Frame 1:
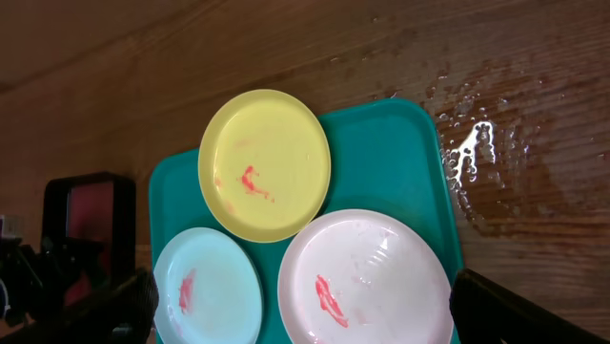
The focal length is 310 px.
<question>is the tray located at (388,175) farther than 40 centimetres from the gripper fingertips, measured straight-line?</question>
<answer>No.</answer>
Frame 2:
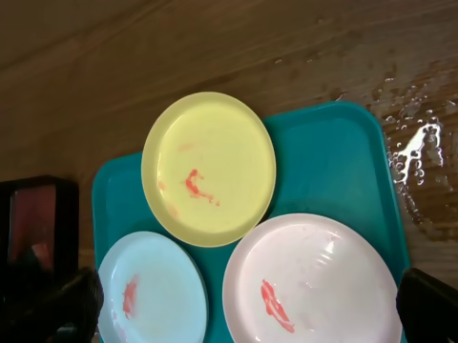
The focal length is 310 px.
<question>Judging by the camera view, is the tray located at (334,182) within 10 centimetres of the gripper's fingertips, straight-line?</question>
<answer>No.</answer>
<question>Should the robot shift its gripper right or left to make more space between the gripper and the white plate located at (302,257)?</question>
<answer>left</answer>
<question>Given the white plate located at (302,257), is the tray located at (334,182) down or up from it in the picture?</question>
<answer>up</answer>
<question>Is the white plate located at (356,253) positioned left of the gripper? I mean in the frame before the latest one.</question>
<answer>No.</answer>
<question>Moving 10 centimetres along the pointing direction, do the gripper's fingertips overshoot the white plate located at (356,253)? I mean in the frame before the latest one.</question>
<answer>No.</answer>
